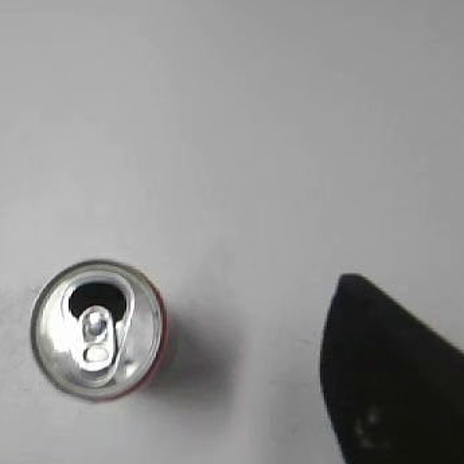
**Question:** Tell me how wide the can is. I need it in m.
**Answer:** 0.054

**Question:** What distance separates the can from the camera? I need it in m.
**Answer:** 0.259

